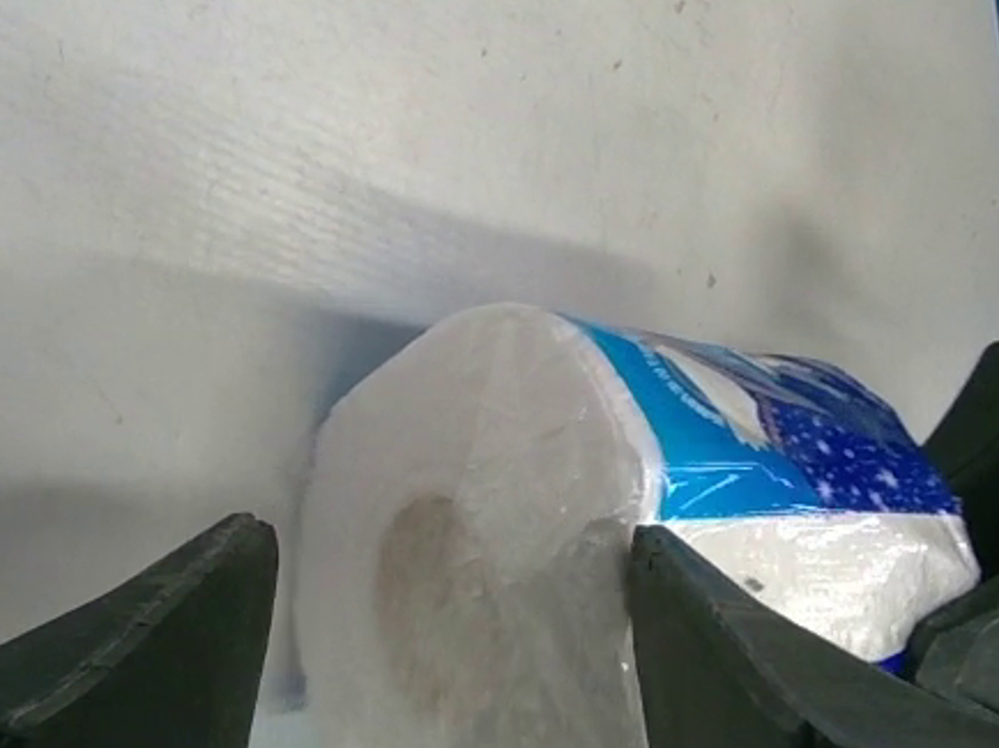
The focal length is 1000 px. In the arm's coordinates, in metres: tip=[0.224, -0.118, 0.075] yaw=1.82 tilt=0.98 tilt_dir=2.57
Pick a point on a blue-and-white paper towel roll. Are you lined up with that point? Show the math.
Blue-and-white paper towel roll: pixel (544, 431)
Spot straight below the gripper: (189, 441)
Offset right in the image: about 0.019 m
Offset up in the image: about 0.014 m
Image right, in the arm's axes = (cos(yaw), sin(yaw)) = (cos(1.82), sin(1.82)) = (-0.247, 0.969)
Image up, in the arm's axes = (-sin(yaw), cos(yaw)) = (-0.969, -0.247)
Move = offset right * image right + offset up * image up = 0.019 * (-0.247, 0.969) + 0.014 * (-0.969, -0.247) = (-0.018, 0.015) m
Target = tip + move = (0.224, -0.118) + (-0.018, 0.015) = (0.206, -0.103) m
Length of the move = sqrt((-0.018)^2 + 0.015^2) = 0.023 m
Lined up (within 0.02 m)? 0.023 >= 0.02, so no
